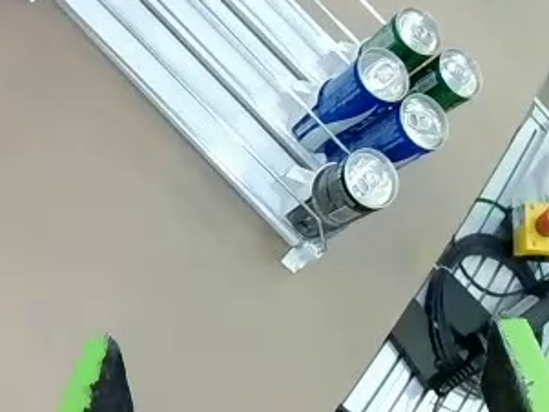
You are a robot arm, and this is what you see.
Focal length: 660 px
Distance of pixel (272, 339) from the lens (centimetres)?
60.1 centimetres
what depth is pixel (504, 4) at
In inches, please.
34.8 inches
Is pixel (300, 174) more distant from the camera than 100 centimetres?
no
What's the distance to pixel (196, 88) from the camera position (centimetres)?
62.7 centimetres
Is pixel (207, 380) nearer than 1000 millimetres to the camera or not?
yes
